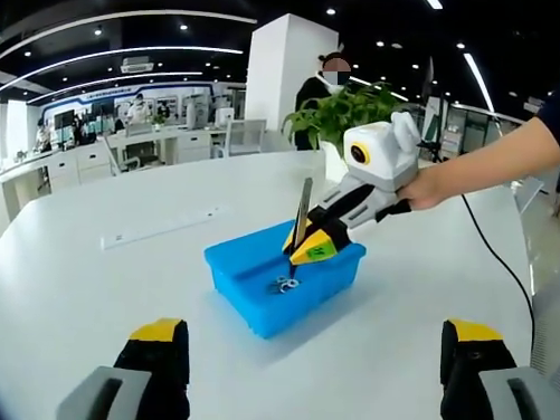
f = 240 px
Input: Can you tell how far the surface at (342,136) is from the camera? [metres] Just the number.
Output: 0.616
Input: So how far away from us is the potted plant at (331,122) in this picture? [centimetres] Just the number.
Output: 63.8
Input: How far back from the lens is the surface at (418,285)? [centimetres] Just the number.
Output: 27.9
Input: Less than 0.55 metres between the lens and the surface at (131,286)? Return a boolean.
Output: true
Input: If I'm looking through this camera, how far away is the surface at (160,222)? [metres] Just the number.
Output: 0.439
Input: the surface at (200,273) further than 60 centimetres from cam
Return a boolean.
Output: false
